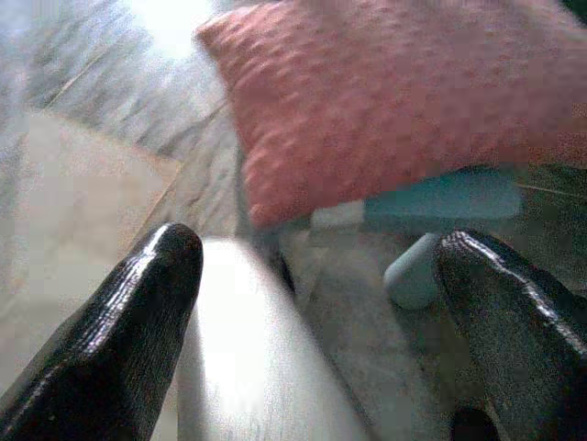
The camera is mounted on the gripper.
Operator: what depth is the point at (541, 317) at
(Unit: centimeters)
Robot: Roughly 6.6 centimeters.
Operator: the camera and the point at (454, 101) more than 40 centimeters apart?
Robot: No
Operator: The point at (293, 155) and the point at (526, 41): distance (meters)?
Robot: It's about 0.265 meters.
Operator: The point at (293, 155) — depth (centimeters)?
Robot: Approximately 32.2 centimeters.
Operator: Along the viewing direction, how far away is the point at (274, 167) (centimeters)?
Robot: Looks like 32.3 centimeters.
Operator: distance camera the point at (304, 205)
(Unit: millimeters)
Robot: It's about 320 millimeters away.
